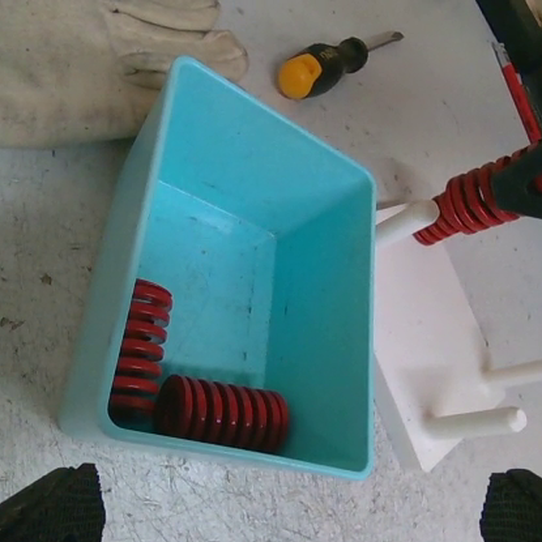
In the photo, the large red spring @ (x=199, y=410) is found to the left of the gripper.
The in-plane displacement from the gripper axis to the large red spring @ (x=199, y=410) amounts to 4.0 centimeters left and 4.7 centimeters down.
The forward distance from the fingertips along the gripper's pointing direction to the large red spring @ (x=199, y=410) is 9.3 centimeters.
